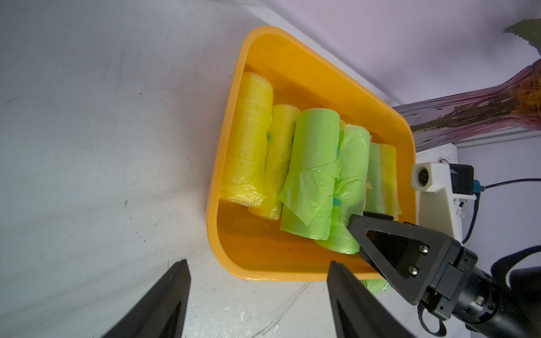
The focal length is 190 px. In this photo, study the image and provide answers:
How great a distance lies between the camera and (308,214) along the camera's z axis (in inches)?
6.89

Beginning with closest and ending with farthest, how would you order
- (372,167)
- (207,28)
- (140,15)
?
(140,15) < (207,28) < (372,167)

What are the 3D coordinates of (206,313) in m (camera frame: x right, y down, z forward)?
(-0.066, 0.150, 0.207)

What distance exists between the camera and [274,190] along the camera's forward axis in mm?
210

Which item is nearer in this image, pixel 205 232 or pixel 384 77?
pixel 205 232

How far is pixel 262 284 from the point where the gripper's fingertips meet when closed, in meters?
0.175

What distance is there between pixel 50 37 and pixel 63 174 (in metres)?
0.116

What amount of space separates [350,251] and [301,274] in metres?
0.061

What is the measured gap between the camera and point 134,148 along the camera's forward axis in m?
0.191

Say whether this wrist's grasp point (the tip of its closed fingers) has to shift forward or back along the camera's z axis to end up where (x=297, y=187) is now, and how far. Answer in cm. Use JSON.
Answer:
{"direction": "forward", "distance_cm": 9.1}

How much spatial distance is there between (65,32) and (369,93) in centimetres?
35.8

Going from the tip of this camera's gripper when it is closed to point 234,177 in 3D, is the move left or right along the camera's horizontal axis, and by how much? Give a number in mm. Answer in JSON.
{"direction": "left", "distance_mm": 32}

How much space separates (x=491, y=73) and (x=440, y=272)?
1.627 feet

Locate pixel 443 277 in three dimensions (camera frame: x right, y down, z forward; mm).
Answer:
(164, 96, 176)

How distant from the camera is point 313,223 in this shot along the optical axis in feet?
0.586

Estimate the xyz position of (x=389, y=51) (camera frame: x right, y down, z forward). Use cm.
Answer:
(25.4, -22.3, 39.2)

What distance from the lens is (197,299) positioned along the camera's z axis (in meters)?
0.204

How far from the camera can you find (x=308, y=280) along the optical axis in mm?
191

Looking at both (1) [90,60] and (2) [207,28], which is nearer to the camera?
(1) [90,60]

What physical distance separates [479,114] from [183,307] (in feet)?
1.514

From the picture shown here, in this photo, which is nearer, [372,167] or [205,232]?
[205,232]

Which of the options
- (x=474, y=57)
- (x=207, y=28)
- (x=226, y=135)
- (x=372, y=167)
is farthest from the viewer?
(x=474, y=57)

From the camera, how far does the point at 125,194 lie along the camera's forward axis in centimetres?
18.3

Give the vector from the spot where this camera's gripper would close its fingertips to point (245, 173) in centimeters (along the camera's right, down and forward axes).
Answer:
(-2.2, -4.4, 9.4)

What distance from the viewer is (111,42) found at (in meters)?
0.190

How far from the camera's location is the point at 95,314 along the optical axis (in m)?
0.164
